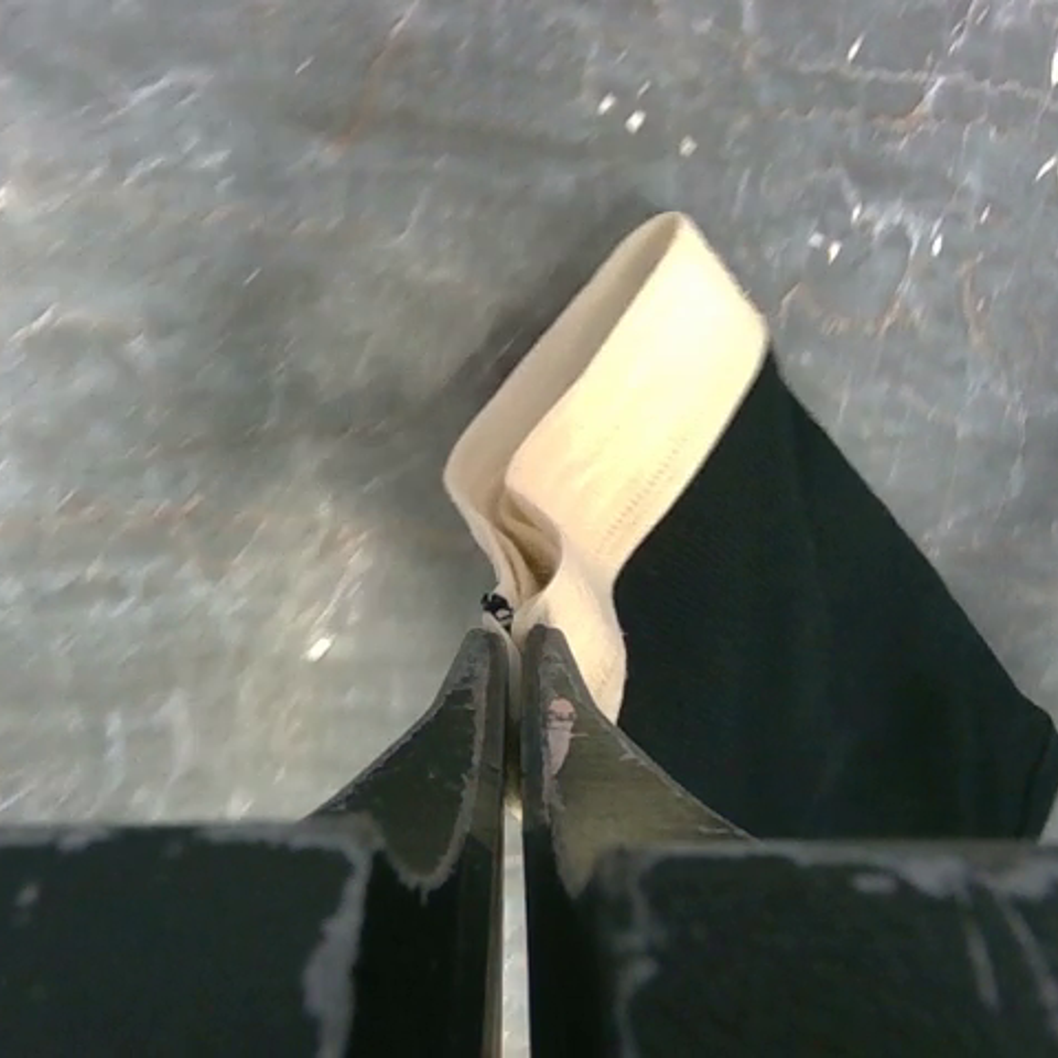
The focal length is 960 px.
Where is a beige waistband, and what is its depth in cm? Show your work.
Position in the image: (580, 450)
Opposite edges: (491, 403), (686, 482)
Size in the image = sqrt((686 - 491)**2 + (482 - 403)**2) = 210 px
Real size ~ 4.3 cm
Distance from the camera = focal length * real size / size in the image = 960 * 4.3 / 210 = 19.7 cm
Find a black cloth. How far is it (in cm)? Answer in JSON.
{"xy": [827, 706], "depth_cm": 25.9}
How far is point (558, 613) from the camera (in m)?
0.160
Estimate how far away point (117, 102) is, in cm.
16.3
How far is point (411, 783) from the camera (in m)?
0.087
